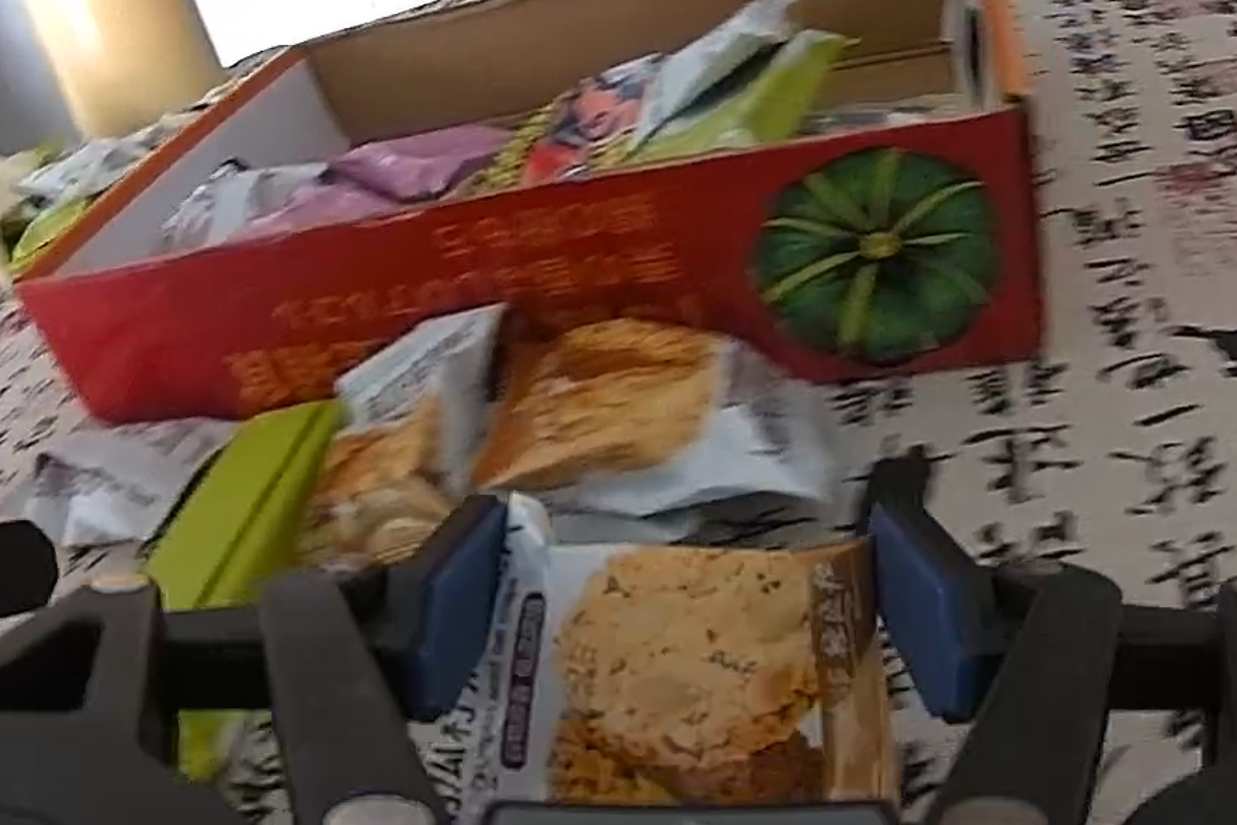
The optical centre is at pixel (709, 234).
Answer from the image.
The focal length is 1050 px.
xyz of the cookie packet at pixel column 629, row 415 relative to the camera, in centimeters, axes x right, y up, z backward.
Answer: (-1.3, -3.0, -22.2)
